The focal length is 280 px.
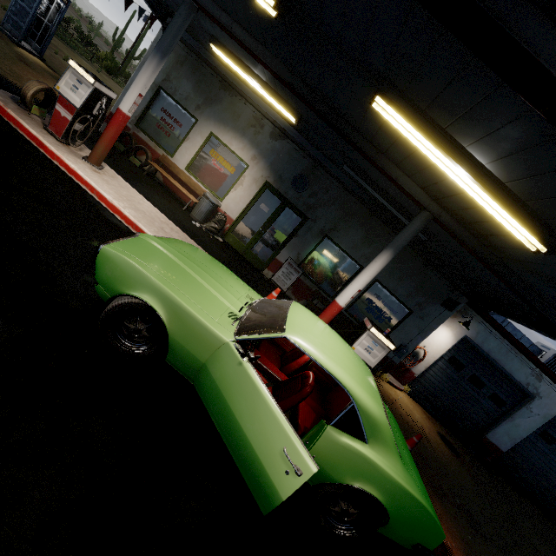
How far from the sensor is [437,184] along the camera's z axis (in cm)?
470

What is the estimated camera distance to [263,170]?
30.9ft

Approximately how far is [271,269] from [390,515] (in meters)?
7.71

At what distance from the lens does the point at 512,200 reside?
136 inches

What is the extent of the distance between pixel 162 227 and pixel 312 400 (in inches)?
190

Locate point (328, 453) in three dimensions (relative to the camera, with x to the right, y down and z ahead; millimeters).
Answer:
(530, 1833, 2896)

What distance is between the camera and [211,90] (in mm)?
9172

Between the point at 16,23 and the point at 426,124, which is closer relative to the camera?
the point at 426,124

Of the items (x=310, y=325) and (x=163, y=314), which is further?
(x=310, y=325)

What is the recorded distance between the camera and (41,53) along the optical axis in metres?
11.8

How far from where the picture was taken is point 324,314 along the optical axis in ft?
19.9

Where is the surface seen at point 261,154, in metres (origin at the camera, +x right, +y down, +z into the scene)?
(-0.57, -4.15, 9.32)

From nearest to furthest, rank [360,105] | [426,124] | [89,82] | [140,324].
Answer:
[140,324] < [426,124] < [360,105] < [89,82]

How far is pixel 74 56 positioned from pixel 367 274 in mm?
28787

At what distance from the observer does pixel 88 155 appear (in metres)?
6.54

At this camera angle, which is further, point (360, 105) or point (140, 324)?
point (360, 105)

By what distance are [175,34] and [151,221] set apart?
148 inches

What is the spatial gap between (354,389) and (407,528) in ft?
5.16

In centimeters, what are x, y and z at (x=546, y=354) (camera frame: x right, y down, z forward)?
(1079, 310, 1120)

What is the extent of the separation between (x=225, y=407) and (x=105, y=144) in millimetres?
6375

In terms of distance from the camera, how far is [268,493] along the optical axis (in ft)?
7.68

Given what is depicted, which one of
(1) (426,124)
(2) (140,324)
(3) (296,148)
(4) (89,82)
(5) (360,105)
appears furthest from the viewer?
(3) (296,148)

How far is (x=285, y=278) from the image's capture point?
31.3ft
